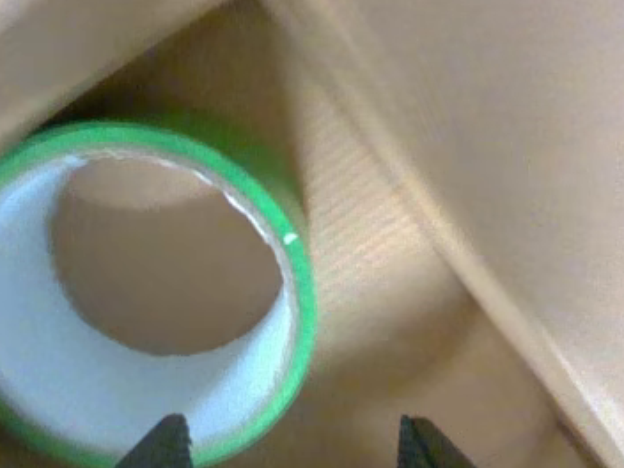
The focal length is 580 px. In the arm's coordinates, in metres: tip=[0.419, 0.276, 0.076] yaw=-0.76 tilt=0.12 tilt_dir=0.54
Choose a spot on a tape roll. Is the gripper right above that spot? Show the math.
Tape roll: at (80, 392)
Spot straight below the gripper: (292, 324)
Error right in the image ≈ -0.060 m
Error up in the image ≈ -0.031 m
Image right, in the arm's axes = (cos(yaw), sin(yaw)) = (cos(-0.76), sin(-0.76)) = (0.725, -0.689)
Image up, in the arm's axes = (-sin(yaw), cos(yaw)) = (0.689, 0.725)
Move = error right × image right + error up × image up = -0.060 × (0.725, -0.689) + (-0.031) × (0.689, 0.725) = (-0.065, 0.019) m
Goal = tip + move = (0.419, 0.276) + (-0.065, 0.019) = (0.354, 0.295) m
Length of the move = √((-0.065)² + 0.019²) = 0.068 m
Lined up (within 0.02 m)? 0.068 ≥ 0.02, so no
